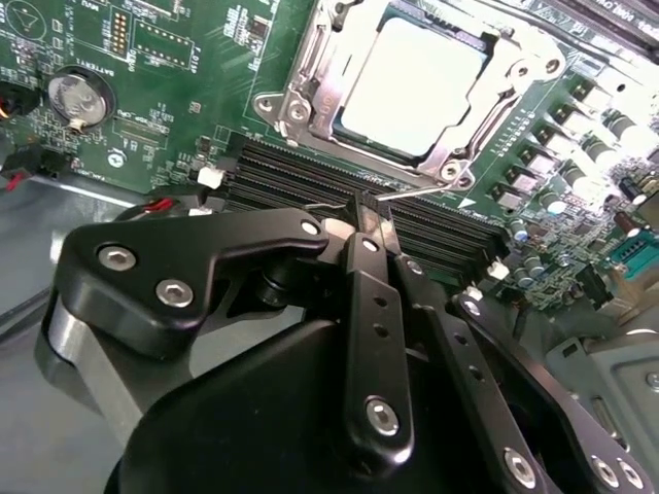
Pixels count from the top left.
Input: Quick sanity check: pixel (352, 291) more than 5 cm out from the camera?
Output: yep
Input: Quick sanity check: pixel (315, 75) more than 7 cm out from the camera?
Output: yep
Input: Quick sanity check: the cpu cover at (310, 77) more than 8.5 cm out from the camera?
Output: yep
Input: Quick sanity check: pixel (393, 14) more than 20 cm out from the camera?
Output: nope
